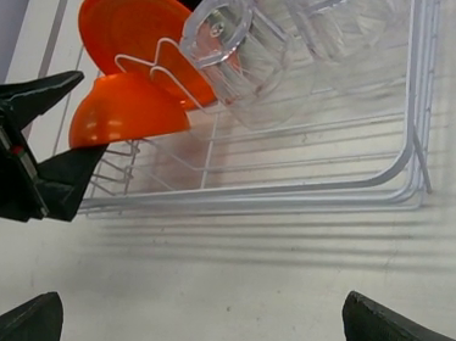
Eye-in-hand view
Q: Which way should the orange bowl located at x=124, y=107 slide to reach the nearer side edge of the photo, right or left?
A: left
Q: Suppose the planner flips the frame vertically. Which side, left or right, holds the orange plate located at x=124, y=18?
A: left
